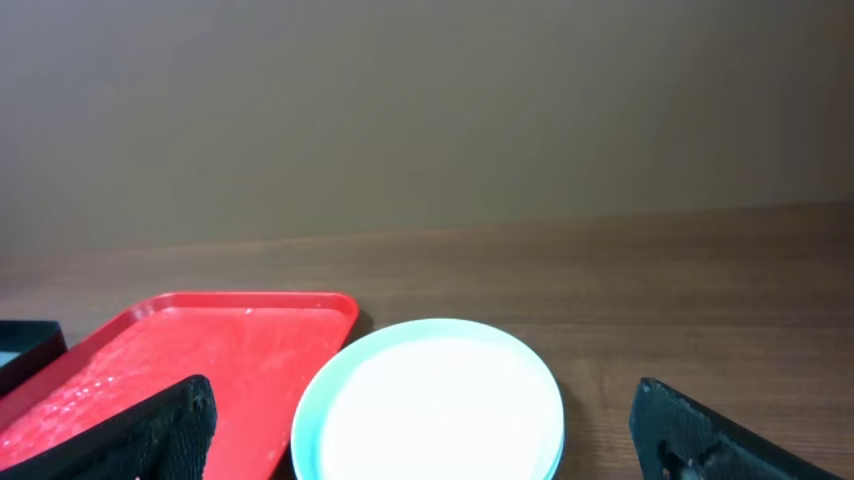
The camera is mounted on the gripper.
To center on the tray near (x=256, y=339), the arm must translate left.
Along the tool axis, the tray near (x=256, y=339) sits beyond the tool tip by 0.284 meters.
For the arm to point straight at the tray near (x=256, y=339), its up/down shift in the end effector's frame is 0.205 meters down.
